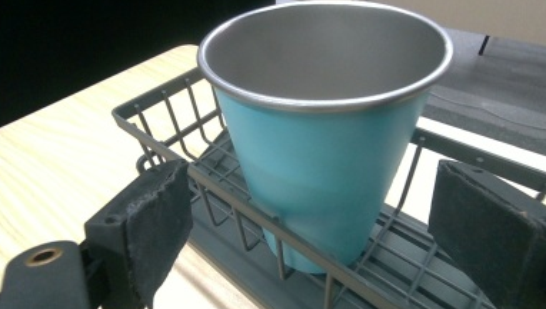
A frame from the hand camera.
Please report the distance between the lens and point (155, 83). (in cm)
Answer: It's roughly 42.3 centimeters from the lens.
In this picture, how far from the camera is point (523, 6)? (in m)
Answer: Looks like 1.098 meters.
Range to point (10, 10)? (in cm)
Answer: 54.5 centimeters, roughly.
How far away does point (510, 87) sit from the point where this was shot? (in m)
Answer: Depth: 1.452 meters.
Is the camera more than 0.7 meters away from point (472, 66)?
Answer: yes
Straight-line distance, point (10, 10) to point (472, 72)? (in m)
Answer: ~1.813 meters
